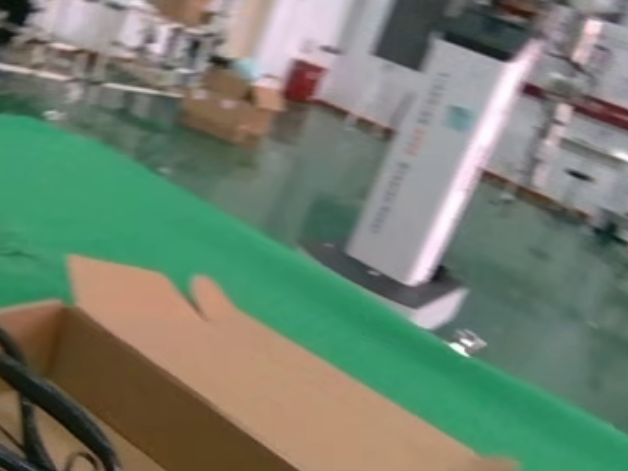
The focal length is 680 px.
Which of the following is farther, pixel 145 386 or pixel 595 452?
pixel 595 452

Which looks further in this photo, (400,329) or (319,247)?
(319,247)

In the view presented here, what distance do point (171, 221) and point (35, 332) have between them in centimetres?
38.1

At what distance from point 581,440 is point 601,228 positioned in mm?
5909

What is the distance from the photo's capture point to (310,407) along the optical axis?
1.524 feet

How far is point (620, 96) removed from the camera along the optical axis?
6187 millimetres

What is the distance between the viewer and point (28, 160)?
0.773 m

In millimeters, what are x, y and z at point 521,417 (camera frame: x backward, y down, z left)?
(-612, 162, -182)

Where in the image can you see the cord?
(25, 466)

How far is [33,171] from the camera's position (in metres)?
0.741

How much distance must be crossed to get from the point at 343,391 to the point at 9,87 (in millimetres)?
4517

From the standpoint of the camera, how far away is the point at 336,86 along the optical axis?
703.5 centimetres

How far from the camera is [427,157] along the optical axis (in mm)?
2429

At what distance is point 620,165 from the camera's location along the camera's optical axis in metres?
5.966

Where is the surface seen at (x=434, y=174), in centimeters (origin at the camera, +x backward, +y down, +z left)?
(-242.9, -20.9, -41.2)

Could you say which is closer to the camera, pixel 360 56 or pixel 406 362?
pixel 406 362

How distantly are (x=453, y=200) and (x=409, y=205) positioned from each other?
0.502ft

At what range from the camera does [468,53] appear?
7.681ft
